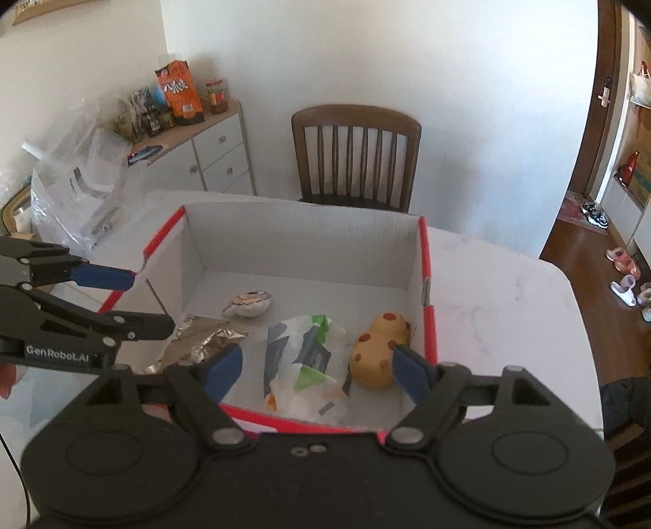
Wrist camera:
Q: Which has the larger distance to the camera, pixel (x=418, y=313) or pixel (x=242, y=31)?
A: pixel (x=242, y=31)
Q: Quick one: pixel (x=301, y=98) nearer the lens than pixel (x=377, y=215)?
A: No.
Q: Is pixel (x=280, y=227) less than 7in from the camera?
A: No.
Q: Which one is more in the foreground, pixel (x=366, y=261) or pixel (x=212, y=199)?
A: That would be pixel (x=366, y=261).
